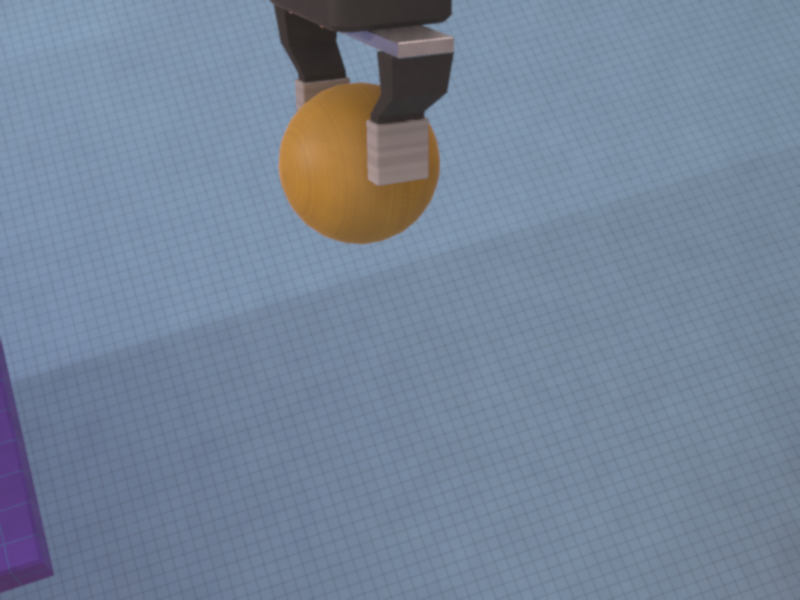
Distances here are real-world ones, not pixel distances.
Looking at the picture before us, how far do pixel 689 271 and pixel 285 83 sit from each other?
1.846ft

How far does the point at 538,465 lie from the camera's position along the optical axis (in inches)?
55.67

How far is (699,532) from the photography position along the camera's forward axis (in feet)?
4.521

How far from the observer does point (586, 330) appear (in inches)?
58.78

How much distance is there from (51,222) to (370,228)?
1.102m

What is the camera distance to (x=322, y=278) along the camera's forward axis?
5.004ft

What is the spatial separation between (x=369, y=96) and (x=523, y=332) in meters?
0.976

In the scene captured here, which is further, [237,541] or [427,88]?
[237,541]

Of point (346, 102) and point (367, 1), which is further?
point (346, 102)

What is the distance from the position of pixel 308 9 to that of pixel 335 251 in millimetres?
1038

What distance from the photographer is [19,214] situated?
156.7 cm

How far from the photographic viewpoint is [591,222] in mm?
1563

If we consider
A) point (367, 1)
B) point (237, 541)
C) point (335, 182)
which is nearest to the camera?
point (367, 1)

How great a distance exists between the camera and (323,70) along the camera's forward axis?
1.893 ft

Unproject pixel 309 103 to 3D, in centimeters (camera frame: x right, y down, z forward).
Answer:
(-3.8, -8.3, 54.4)

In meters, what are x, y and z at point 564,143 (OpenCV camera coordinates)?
(0.206, -0.196, 1.618)

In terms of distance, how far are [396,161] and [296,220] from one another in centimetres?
105.7

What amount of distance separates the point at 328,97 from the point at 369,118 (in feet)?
0.075

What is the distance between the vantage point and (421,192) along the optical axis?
1.776ft

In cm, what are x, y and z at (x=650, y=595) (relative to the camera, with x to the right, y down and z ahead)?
(26.0, 30.7, 134.6)

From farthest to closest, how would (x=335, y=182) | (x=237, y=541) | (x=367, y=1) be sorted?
(x=237, y=541), (x=335, y=182), (x=367, y=1)

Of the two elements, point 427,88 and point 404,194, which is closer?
point 427,88

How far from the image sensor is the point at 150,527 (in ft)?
4.527
